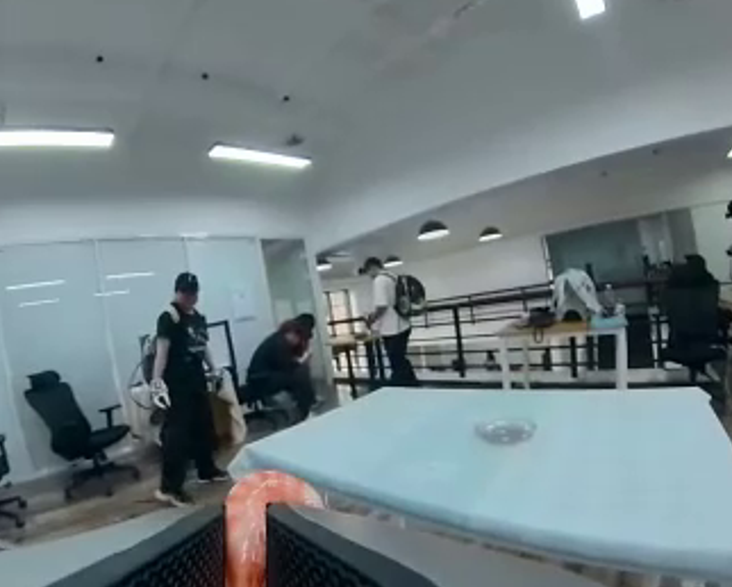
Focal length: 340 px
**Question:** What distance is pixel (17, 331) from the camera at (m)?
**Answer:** 1.95 m

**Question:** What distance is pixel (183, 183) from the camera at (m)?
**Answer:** 3.47 m

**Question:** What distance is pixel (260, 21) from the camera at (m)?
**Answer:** 2.34 m

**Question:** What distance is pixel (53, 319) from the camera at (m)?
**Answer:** 2.22 m

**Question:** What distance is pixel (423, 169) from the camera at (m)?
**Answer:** 3.86 m

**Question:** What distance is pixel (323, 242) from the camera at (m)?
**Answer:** 4.80 m

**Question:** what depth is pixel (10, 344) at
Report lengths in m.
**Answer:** 1.88 m

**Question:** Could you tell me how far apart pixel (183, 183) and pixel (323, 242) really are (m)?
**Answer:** 2.05 m

